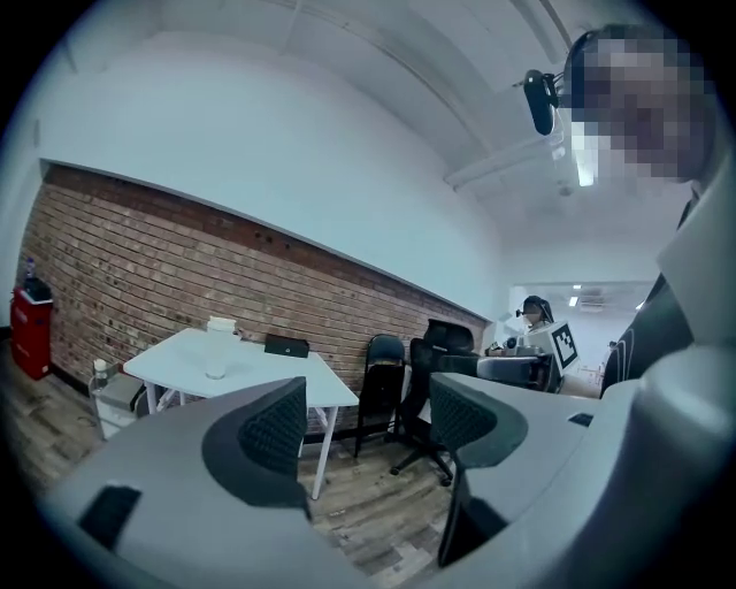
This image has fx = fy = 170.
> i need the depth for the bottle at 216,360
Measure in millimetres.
About 418 mm
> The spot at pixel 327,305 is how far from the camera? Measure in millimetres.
About 1151 mm
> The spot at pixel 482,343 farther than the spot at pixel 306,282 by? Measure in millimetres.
About 1543 mm
